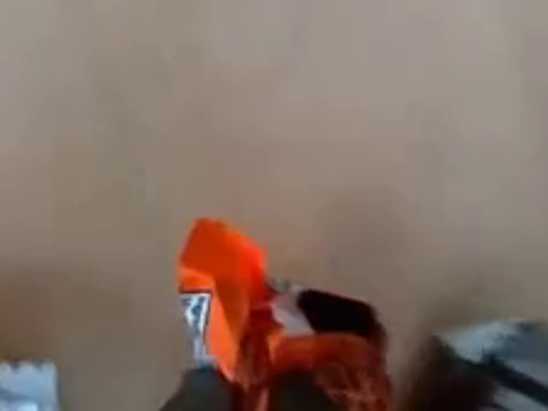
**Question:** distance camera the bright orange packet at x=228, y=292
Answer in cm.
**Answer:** 10.0 centimetres or so.

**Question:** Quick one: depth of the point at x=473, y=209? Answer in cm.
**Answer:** 13.5 centimetres from the camera.

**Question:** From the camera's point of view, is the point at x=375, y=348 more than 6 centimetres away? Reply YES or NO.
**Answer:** YES

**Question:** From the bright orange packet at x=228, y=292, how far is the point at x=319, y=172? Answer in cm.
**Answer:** I get 3.4 centimetres.

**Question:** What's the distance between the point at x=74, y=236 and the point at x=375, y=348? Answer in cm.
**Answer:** I get 4.9 centimetres.

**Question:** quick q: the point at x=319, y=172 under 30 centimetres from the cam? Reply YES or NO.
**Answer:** YES

